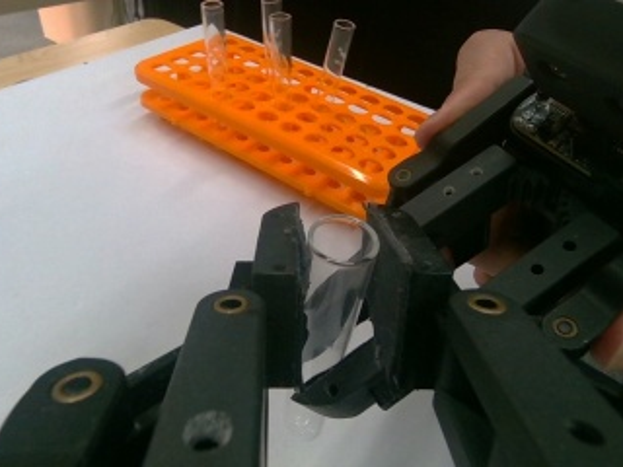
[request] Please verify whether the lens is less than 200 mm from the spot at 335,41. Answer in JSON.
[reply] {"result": false}
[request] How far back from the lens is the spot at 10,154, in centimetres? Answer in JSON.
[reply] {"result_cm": 31.2}
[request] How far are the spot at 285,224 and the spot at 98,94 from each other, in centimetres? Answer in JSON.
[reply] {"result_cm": 38.1}
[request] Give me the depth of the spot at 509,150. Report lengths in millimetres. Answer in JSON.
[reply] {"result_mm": 137}
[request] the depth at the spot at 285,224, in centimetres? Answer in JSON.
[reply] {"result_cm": 9.8}
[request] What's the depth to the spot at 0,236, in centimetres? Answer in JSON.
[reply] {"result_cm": 25.6}
